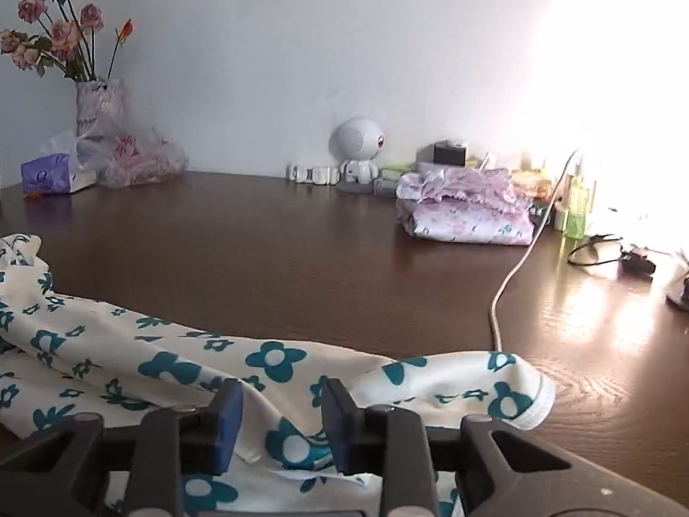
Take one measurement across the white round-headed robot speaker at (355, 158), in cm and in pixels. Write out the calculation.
Actual span ≈ 12.1 cm
Edge pixels: (351, 184), (363, 117)
Apparent span = sqrt((363 - 351)^2 + (184 - 117)^2) = 68 px
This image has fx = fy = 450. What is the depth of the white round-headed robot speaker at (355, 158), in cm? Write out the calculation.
Distance from the camera = focal length * actual span / apparent span = 450 * 12.1 / 68 = 80.1 cm
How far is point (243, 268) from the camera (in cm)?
43.4
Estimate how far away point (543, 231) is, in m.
0.562
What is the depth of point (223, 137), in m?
0.930
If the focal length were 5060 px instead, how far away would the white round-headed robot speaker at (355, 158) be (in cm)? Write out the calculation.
Distance from the camera = focal length * actual span / apparent span = 5060 * 12.1 / 68 = 900.4 cm
